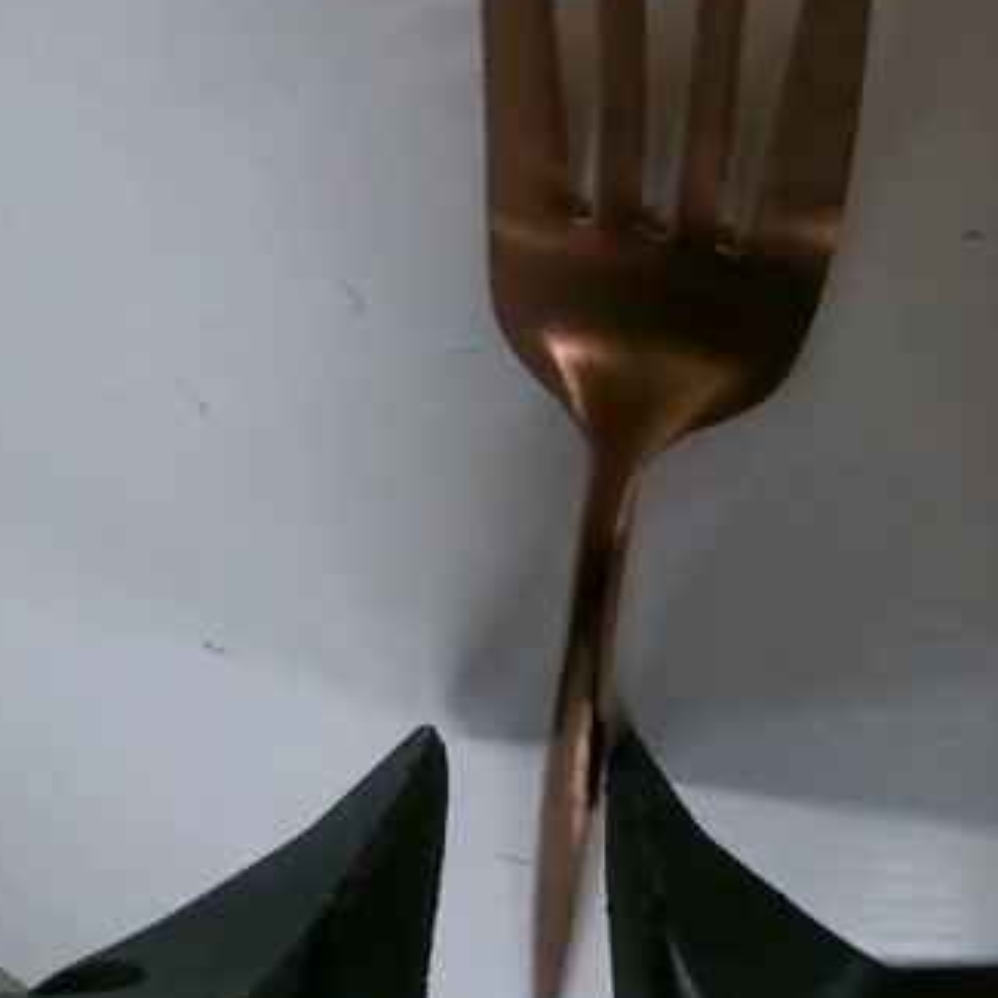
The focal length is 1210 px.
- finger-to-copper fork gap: 7 cm
